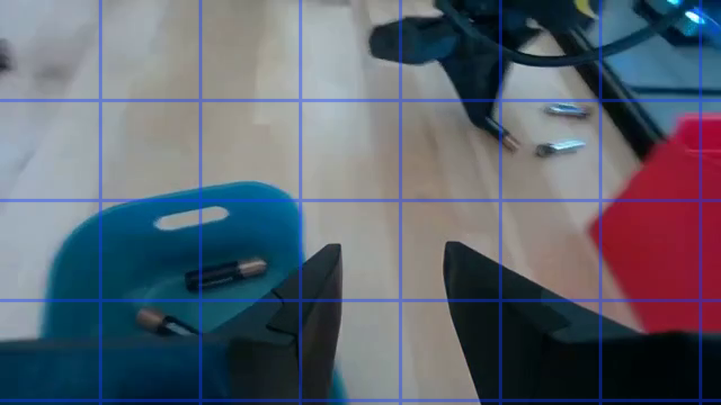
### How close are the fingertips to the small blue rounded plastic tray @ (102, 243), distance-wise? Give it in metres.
~0.143 metres

